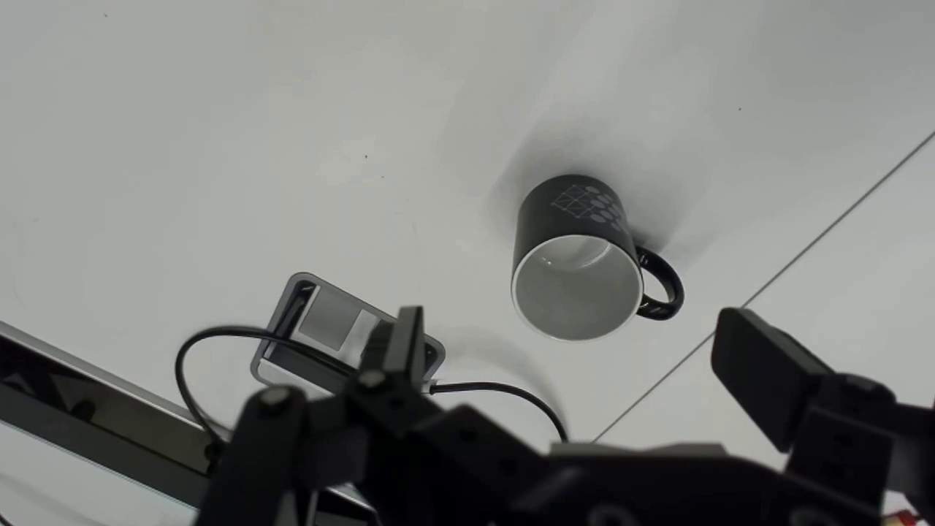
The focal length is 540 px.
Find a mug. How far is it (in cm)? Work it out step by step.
Pixel: (579, 261)
Edge pixels: (565, 175), (608, 333)
Apparent span = sqrt((608 - 565)^2 + (333 - 175)^2) = 164 px
Actual span: about 12.1 cm
Depth = focal length * actual span / apparent span = 540 * 12.1 / 164 = 39.8 cm
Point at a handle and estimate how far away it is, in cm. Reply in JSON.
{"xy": [657, 309], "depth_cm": 36.8}
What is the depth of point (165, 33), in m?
0.396
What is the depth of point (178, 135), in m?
0.437
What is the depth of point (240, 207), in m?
0.464
